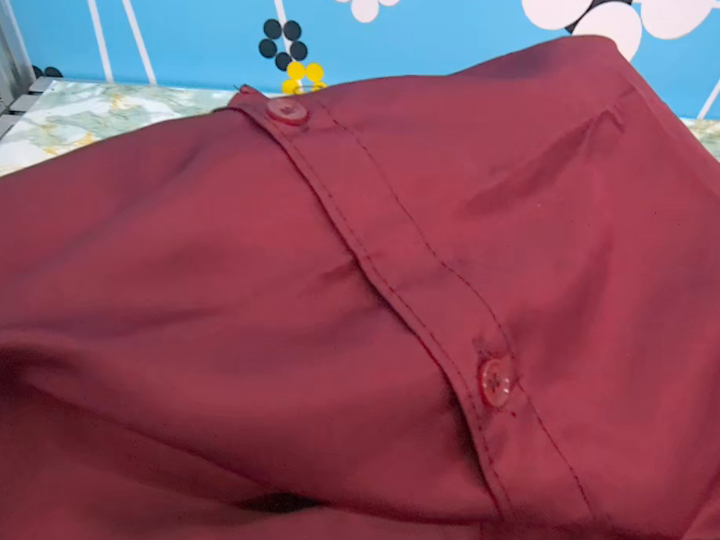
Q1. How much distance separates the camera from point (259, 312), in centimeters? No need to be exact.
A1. about 12 cm

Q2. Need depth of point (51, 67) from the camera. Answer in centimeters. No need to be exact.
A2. about 44 cm

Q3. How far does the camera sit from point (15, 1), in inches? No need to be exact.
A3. about 16 in

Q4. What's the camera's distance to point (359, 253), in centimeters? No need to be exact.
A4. about 14 cm

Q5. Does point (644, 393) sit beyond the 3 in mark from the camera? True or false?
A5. true

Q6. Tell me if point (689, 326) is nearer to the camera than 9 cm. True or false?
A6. false

